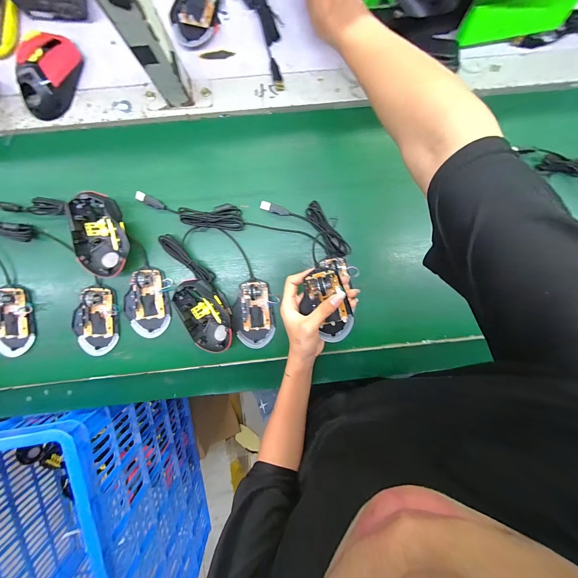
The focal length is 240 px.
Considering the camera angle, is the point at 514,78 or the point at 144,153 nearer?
the point at 514,78

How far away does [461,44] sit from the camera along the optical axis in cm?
36.9

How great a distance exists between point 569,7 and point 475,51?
12.0 centimetres

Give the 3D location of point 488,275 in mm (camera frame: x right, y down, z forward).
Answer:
(157, -11, 192)

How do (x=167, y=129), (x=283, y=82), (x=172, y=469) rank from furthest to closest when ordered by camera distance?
(x=172, y=469), (x=167, y=129), (x=283, y=82)

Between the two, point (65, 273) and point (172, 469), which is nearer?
point (65, 273)

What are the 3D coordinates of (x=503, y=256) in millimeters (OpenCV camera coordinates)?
(161, -25, 183)

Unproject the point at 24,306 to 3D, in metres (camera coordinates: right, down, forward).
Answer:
(-0.427, 0.029, 0.394)

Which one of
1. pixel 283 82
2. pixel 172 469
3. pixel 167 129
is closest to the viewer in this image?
pixel 283 82

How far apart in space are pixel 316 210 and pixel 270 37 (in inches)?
10.64

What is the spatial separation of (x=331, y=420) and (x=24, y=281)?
55.3cm

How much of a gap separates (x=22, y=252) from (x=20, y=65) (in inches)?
10.25

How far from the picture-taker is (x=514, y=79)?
38.3 cm

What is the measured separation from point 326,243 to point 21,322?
20.10 inches

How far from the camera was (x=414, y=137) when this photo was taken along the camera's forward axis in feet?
0.819

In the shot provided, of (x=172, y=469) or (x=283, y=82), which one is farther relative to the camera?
(x=172, y=469)

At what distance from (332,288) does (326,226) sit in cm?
11.9

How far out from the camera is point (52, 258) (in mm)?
394

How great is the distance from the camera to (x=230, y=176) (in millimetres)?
562

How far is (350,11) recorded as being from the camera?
301 millimetres

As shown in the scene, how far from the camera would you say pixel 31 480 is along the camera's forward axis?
0.681 metres

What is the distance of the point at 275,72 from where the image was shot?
0.380 metres

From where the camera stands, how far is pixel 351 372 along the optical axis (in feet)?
1.381
